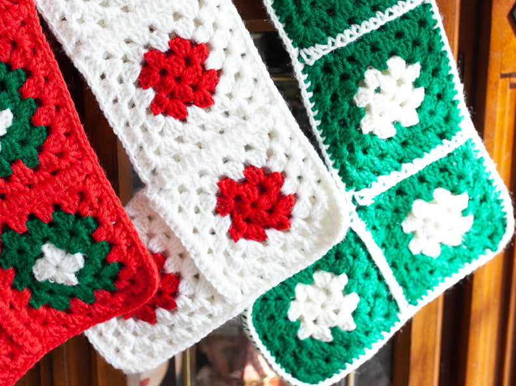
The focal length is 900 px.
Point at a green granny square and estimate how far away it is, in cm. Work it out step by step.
Location: (378, 101)
Edges: (339, 174), (434, 17)
Size in the image = sqrt((434 - 339)^2 + (174 - 17)^2) = 184 px
Physical size ≈ 16.6 cm
Distance from the camera = focal length * physical size / size in the image = 900 * 16.6 / 184 = 81.2 cm
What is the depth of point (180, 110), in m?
0.772
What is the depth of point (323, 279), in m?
0.855
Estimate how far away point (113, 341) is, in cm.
84.2
